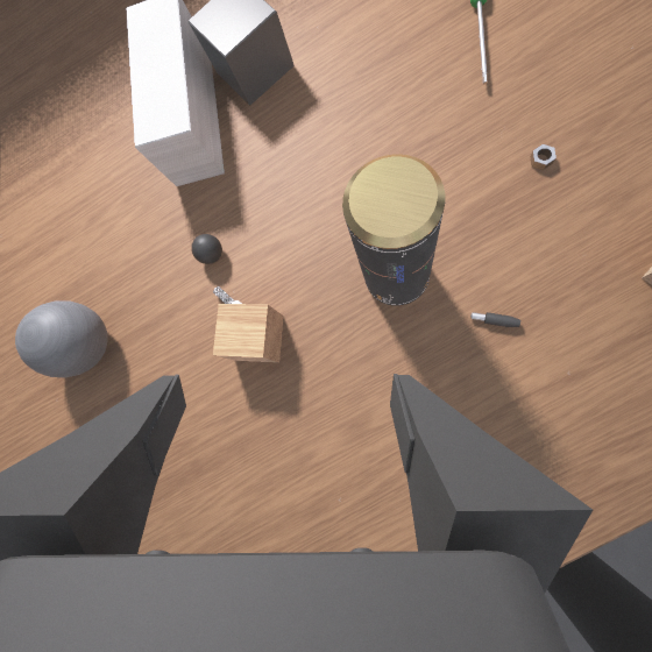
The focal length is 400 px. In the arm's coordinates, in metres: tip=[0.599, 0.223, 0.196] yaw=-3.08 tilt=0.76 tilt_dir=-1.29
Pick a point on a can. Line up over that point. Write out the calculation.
Can: at (395, 225)
Going straight down, the gripper lands at: (358, 397)
Gap right in the picture ≈ 0.035 m
Gap up in the picture ≈ 0.084 m
Picture right, in the arm's axes = (cos(yaw), sin(yaw)) = (cos(-3.08), sin(-3.08)) = (-0.998, -0.062)
Picture up, in the arm's axes = (-sin(yaw), cos(yaw)) = (0.062, -0.998)
Move = gap right × picture right + gap up × picture up = 0.035 × (-0.998, -0.062) + 0.084 × (0.062, -0.998) = (-0.030, -0.086) m
Goal = tip + move = (0.599, 0.223) + (-0.030, -0.086) = (0.569, 0.137) m
Distance to move = √((-0.030)² + (-0.086)²) = 0.091 m
Lined up before the move (within 0.02 m)? 0.091 ≥ 0.02, so no
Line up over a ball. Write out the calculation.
Ball: at (206, 248)
Going straight down, the gripper lands at: (358, 397)
Gap right in the picture ≈ -0.127 m
Gap up in the picture ≈ 0.128 m
Picture right, in the arm's axes = (cos(yaw), sin(yaw)) = (cos(-3.08), sin(-3.08)) = (-0.998, -0.062)
Picture up, in the arm's axes = (-sin(yaw), cos(yaw)) = (0.062, -0.998)
Move = gap right × picture right + gap up × picture up = -0.127 × (-0.998, -0.062) + 0.128 × (0.062, -0.998) = (0.135, -0.120) m
Goal = tip + move = (0.599, 0.223) + (0.135, -0.120) = (0.734, 0.103) m
Distance to move = √(0.135² + (-0.120)²) = 0.181 m
Lined up before the move (within 0.02 m)? 0.181 ≥ 0.02, so no
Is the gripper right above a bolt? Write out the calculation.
Bolt: at (225, 296)
Going straight down, the gripper lands at: (358, 397)
Gap right in the picture ≈ -0.115 m
Gap up in the picture ≈ 0.088 m
Picture right, in the arm's axes = (cos(yaw), sin(yaw)) = (cos(-3.08), sin(-3.08)) = (-0.998, -0.062)
Picture up, in the arm's axes = (-sin(yaw), cos(yaw)) = (0.062, -0.998)
Move = gap right × picture right + gap up × picture up = -0.115 × (-0.998, -0.062) + 0.088 × (0.062, -0.998) = (0.120, -0.081) m
Goal = tip + move = (0.599, 0.223) + (0.120, -0.081) = (0.719, 0.142) m
Distance to move = √(0.120² + (-0.081)²) = 0.145 m
Lined up (within 0.02 m)? 0.145 ≥ 0.02, so no
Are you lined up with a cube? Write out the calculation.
Cube: at (248, 333)
Going straight down, the gripper lands at: (358, 397)
Gap right in the picture ≈ -0.079 m
Gap up in the picture ≈ 0.048 m
Picture right, in the arm's axes = (cos(yaw), sin(yaw)) = (cos(-3.08), sin(-3.08)) = (-0.998, -0.062)
Picture up, in the arm's axes = (-sin(yaw), cos(yaw)) = (0.062, -0.998)
Move = gap right × picture right + gap up × picture up = -0.079 × (-0.998, -0.062) + 0.048 × (0.062, -0.998) = (0.082, -0.043) m
Goal = tip + move = (0.599, 0.223) + (0.082, -0.043) = (0.681, 0.180) m
Distance to move = √(0.082² + (-0.043)²) = 0.093 m
Lined up (within 0.02 m)? 0.093 ≥ 0.02, so no
